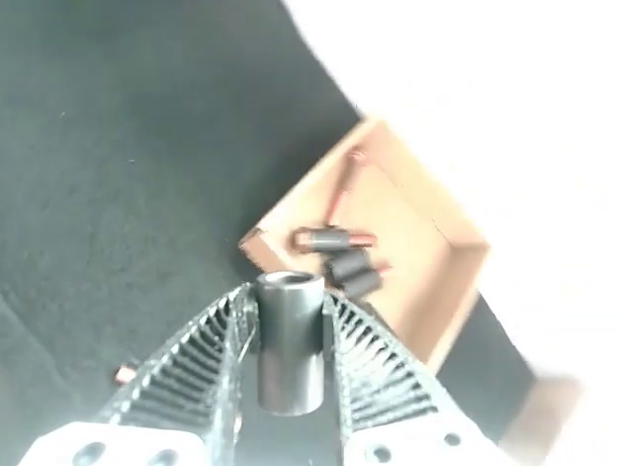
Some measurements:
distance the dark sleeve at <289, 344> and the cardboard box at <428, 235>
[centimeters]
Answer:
31.1
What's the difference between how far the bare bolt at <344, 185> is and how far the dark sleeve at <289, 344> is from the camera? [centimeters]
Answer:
25.4
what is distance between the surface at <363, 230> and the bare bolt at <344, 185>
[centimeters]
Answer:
4.1
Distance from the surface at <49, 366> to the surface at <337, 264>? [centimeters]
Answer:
20.1
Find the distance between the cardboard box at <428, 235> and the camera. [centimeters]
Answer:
41.3
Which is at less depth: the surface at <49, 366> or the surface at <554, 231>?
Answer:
surface at <49, 366>
